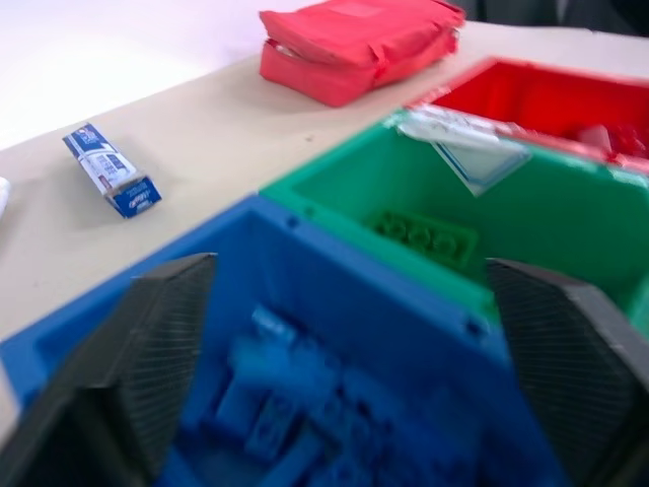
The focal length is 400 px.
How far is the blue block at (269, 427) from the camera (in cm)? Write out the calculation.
Physical size ≈ 1.5 cm
Endpoints: (257, 421), (286, 435)
Size in the image = sqrt((286 - 257)^2 + (435 - 421)^2) = 32 px
Distance from the camera = focal length * physical size / size in the image = 400 * 1.5 / 32 = 18.8 cm
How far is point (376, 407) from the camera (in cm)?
18.1
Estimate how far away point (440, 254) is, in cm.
24.5
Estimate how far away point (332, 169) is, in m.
0.222
